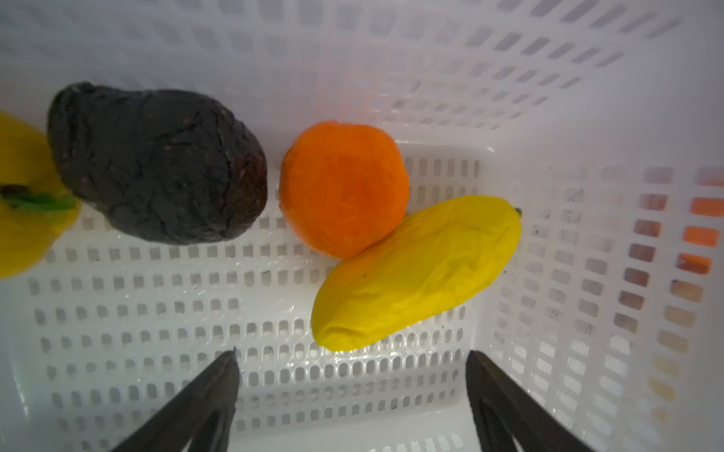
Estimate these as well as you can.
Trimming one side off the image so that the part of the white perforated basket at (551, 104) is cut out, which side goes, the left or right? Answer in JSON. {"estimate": "right"}
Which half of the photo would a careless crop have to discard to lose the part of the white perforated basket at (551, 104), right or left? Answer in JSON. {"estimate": "right"}
